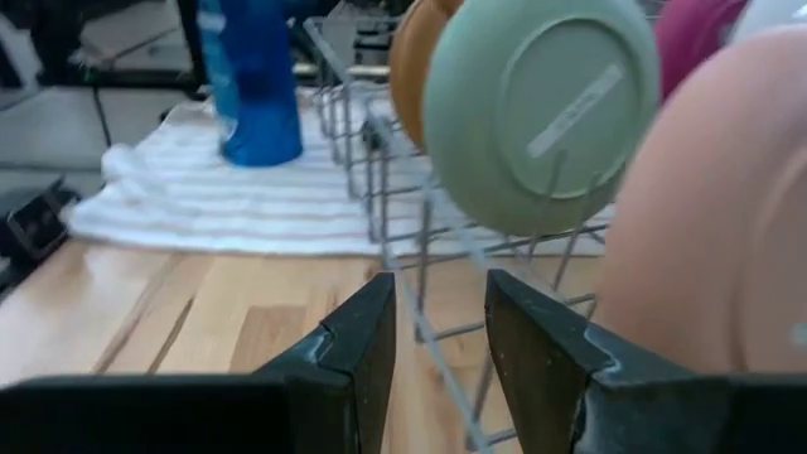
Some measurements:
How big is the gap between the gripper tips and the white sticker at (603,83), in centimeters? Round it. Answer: 24 centimetres
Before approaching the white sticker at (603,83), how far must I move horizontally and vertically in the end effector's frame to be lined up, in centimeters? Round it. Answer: Right 13 centimetres / up 5 centimetres
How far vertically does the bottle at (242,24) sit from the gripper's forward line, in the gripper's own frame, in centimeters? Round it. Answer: Up 10 centimetres
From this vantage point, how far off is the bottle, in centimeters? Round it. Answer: 41 centimetres
